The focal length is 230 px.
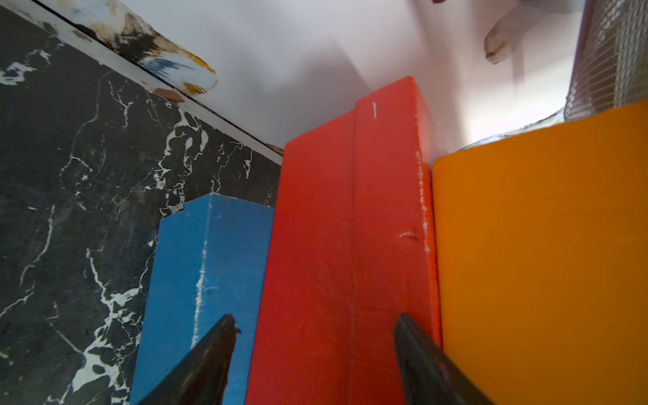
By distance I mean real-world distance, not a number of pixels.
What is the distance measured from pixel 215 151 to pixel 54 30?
156 mm

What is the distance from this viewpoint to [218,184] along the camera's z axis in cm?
28.0

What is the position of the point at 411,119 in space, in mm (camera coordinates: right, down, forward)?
(47, -37, 114)

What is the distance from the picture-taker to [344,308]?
0.112 meters

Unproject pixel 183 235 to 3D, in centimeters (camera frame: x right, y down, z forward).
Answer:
(-10.0, 2.6, 17.0)

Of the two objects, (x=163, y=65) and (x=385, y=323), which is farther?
(x=163, y=65)

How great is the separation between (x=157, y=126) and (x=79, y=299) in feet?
0.519

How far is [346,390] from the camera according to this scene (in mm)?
99

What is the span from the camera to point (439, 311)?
0.088m

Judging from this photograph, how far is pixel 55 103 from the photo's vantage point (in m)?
0.184

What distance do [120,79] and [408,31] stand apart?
0.282m

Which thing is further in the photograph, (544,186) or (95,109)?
(95,109)

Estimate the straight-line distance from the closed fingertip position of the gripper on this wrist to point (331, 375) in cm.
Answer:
3.1

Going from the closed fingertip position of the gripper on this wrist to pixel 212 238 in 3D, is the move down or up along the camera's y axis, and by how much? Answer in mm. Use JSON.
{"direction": "up", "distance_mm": 26}

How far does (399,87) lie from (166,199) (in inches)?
9.31

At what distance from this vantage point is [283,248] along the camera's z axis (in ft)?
0.535

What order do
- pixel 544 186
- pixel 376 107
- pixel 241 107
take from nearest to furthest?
pixel 544 186 < pixel 376 107 < pixel 241 107

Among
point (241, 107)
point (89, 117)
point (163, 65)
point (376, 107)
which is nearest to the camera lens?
point (376, 107)

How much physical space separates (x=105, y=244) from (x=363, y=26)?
0.296m

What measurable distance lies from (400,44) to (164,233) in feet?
0.937

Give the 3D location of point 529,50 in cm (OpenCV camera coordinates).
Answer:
(21.3, -13.8, 22.7)

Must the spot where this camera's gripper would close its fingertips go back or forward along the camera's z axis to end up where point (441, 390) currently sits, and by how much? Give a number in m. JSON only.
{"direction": "back", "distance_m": 0.034}

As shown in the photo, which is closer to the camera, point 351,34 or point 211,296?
point 211,296

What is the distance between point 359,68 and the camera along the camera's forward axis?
0.836 feet

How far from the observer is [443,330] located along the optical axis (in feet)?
0.283

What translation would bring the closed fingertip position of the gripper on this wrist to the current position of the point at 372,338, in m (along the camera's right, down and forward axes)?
(0.023, 0.006, 0.001)

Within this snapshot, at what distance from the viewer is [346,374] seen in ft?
0.331
